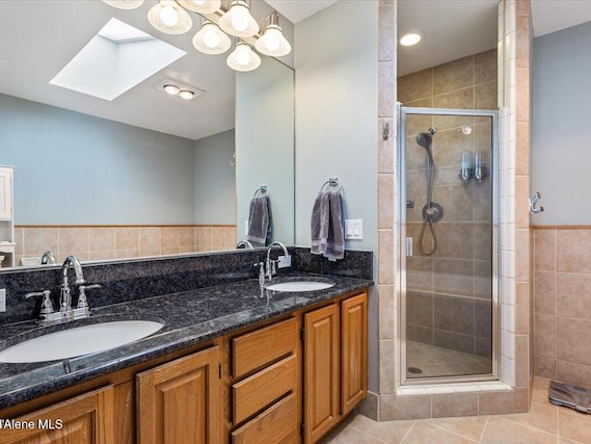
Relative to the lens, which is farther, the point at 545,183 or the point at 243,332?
the point at 545,183

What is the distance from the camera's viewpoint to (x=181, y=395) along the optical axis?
35.3 inches

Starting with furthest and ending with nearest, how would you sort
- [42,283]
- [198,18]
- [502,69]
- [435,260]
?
[435,260], [502,69], [198,18], [42,283]

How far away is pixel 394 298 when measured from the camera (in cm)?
181

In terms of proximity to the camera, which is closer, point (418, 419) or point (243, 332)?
point (243, 332)

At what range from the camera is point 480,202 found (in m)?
2.13

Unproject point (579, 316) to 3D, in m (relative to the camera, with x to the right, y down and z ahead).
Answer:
(1.96, 0.66, 2.18)

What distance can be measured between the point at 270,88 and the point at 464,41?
1566 mm

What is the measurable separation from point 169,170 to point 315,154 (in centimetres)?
97

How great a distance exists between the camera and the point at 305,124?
214cm

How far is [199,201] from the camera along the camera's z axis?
162 cm

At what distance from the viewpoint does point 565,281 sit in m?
2.22

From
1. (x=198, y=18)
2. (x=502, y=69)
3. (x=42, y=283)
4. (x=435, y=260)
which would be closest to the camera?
(x=42, y=283)

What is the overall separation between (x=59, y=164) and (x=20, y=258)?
37cm

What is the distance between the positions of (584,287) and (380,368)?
1.59 metres

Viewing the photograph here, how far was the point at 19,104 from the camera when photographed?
106cm

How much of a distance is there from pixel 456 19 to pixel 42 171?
2.60 meters

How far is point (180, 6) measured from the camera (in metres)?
1.43

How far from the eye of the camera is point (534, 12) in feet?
6.83

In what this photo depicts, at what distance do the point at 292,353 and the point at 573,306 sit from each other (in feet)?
7.06

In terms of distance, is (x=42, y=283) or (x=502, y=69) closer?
(x=42, y=283)

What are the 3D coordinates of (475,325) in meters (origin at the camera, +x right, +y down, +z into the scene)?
(1.27, 0.73, 2.20)

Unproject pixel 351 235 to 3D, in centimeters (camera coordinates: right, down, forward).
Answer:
(35, 8, 191)
